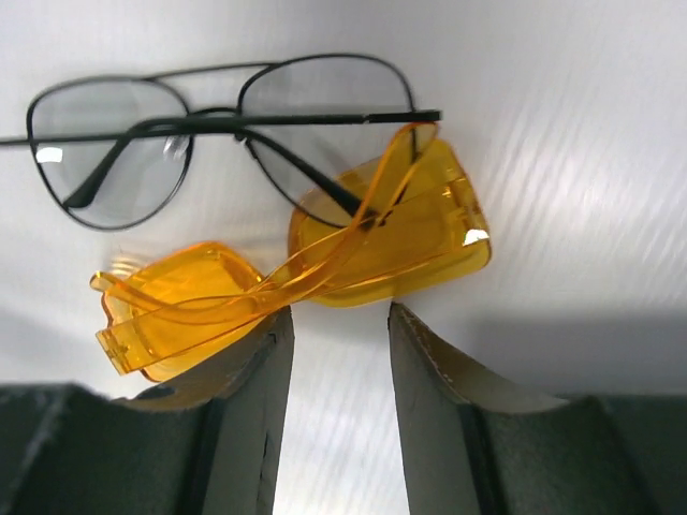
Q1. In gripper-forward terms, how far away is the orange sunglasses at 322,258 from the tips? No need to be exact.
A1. 1cm

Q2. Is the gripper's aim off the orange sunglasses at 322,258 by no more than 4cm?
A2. yes

